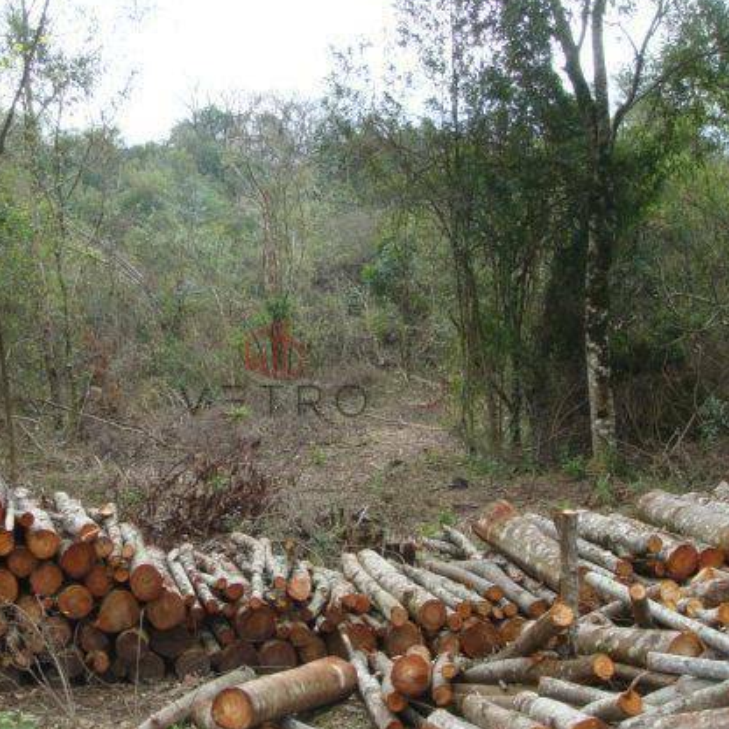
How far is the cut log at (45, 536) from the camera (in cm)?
596.5
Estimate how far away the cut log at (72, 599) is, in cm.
598.0
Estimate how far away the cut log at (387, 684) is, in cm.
523.0
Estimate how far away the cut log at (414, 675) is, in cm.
518.4
